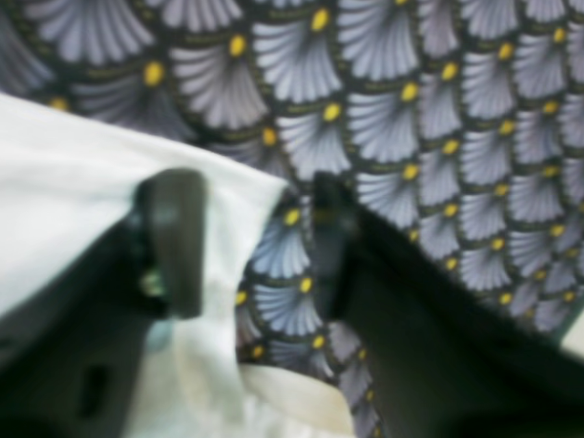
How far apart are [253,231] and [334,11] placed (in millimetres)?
74

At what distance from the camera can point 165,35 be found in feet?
0.321

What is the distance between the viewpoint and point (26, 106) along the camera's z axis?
90mm

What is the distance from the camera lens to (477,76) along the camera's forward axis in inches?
5.58

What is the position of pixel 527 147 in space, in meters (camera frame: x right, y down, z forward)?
(0.101, -0.031, 0.165)

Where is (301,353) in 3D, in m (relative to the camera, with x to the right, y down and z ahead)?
(0.003, 0.059, 0.157)

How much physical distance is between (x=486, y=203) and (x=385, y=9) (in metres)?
0.096

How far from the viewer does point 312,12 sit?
0.111m

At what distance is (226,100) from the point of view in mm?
110

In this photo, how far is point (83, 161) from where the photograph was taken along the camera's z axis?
0.093 meters

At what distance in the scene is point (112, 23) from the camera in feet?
0.300

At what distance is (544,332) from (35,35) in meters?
0.282

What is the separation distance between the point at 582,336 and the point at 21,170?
1.042ft

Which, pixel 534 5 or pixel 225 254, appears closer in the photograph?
pixel 225 254

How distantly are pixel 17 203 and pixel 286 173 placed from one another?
0.083 m

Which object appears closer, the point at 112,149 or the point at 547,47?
the point at 112,149

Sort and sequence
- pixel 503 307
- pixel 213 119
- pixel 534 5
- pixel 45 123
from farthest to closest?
pixel 503 307 > pixel 534 5 > pixel 213 119 > pixel 45 123

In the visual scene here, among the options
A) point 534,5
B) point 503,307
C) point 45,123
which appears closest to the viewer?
point 45,123

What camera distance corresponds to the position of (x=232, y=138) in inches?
4.52

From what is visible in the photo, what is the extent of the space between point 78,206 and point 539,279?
0.223 meters

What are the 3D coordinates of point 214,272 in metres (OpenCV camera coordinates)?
(-0.025, 0.017, 0.112)

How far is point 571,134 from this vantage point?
0.171 m

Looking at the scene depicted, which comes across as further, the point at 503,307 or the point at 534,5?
the point at 503,307
